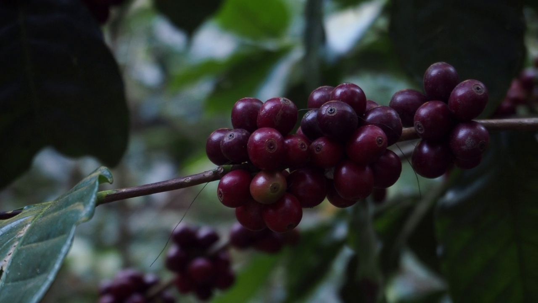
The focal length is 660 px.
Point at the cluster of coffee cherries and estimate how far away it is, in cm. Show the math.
Pixel: (445, 121)
Opposite edges: (440, 62), (448, 168)
Size in pixels = √((448 - 440)² + (168 - 62)²) = 106 px
Physical size ≈ 3.5 cm
Depth = focal length · physical size / size in pixels = 660 · 3.5 / 106 = 21.8 cm
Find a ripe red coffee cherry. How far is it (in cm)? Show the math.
Pixel: (266, 148)
Opposite edges: (262, 127), (270, 168)
Size in pixels = √((270 - 262)² + (168 - 127)²) = 42 px
Physical size ≈ 1.3 cm
Depth = focal length · physical size / size in pixels = 660 · 1.3 / 42 = 20.4 cm
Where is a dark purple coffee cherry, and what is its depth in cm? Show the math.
Pixel: (468, 99)
Opposite edges: (454, 117), (481, 82)
Size in pixels = √((481 - 454)² + (117 - 82)²) = 44 px
Physical size ≈ 1.4 cm
Depth = focal length · physical size / size in pixels = 660 · 1.4 / 44 = 21.0 cm
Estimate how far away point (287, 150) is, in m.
0.21
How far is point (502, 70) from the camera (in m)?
0.27
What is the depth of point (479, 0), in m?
0.28
